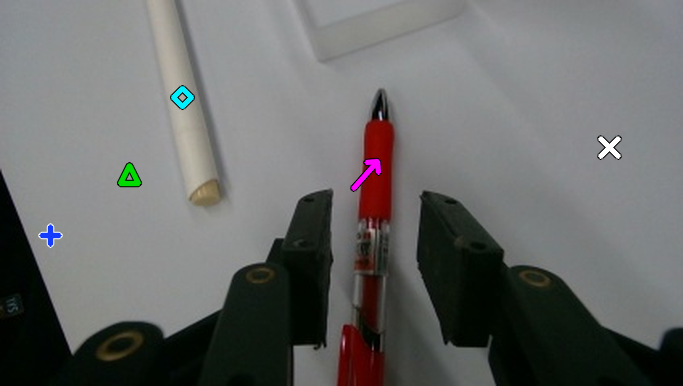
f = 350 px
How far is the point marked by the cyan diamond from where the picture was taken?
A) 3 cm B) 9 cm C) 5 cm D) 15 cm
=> D)
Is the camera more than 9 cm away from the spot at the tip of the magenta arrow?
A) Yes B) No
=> A)
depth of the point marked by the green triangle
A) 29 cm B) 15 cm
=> B)
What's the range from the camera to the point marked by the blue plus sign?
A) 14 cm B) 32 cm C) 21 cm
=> A)
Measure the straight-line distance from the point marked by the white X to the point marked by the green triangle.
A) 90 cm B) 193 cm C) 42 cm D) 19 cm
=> D)
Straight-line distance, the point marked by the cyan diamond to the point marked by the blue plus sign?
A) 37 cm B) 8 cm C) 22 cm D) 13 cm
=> B)
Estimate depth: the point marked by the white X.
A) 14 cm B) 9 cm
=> A)
